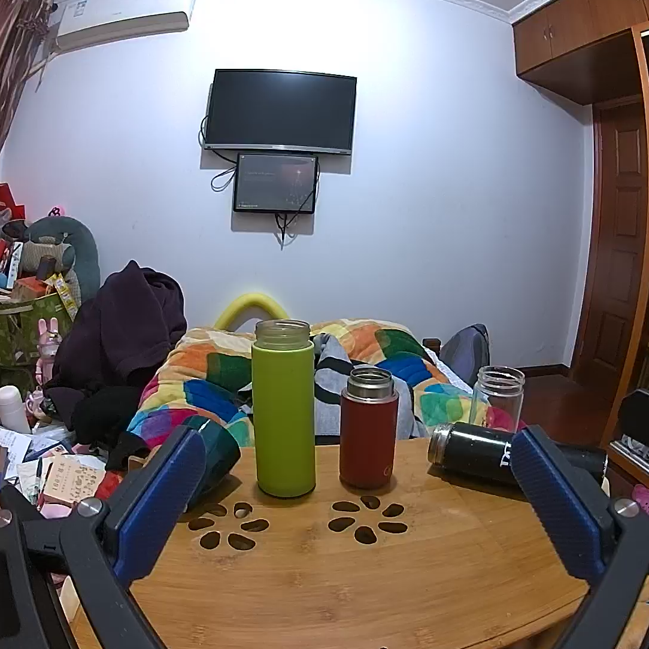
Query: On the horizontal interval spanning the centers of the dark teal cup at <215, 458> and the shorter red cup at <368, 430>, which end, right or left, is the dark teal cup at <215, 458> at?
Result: Left
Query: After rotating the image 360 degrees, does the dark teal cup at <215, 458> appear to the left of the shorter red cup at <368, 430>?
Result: Yes
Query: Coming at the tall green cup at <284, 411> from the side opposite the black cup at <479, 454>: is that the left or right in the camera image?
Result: Left
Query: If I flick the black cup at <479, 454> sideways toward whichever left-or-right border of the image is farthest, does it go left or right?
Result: Left
